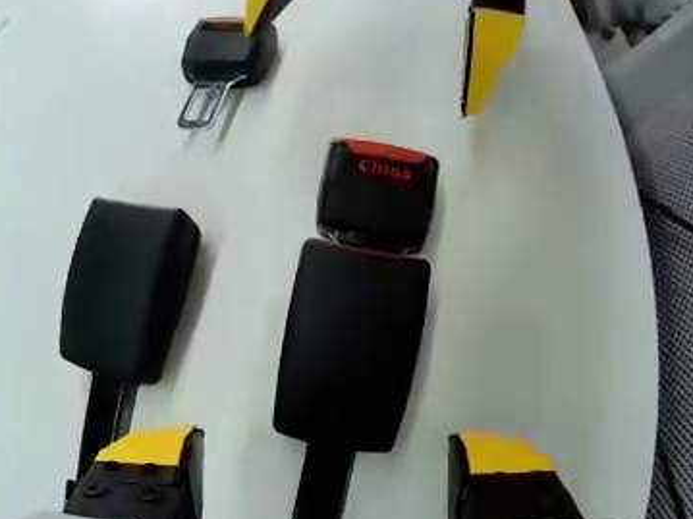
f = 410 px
**From the camera, how far is the spot at column 49, row 419 (cm)? A rough figure will do. Tell me briefly.**
Close to 14 cm.

**From the camera, how far is the spot at column 381, row 180 (cm)? A rough figure will do. Tell me briefly.**
Close to 17 cm.

**From the camera, how far is the spot at column 361, row 319 (cm)? A rough figure will do. Tell me briefly.**
Close to 14 cm.

**From the camera, how far is the spot at column 82, row 197 (cm)? A rough figure will do. Tell me briefly.**
Close to 19 cm.

**From the camera, how far is the spot at column 556, row 423 (cm)? A rough figure will do. Tell me briefly.**
Close to 16 cm.

